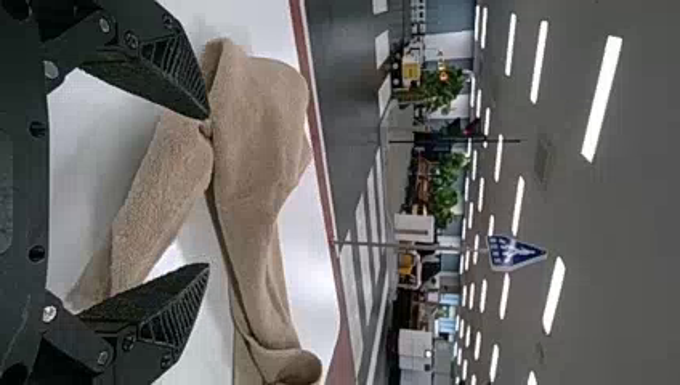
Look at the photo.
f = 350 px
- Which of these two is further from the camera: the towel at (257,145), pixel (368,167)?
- Pixel (368,167).
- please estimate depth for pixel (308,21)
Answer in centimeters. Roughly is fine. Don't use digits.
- Three hundred one centimetres.
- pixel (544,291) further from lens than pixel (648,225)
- Yes.
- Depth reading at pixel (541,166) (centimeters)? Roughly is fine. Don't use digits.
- Five hundred thirty-nine centimetres.
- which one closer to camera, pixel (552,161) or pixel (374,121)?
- Pixel (552,161).
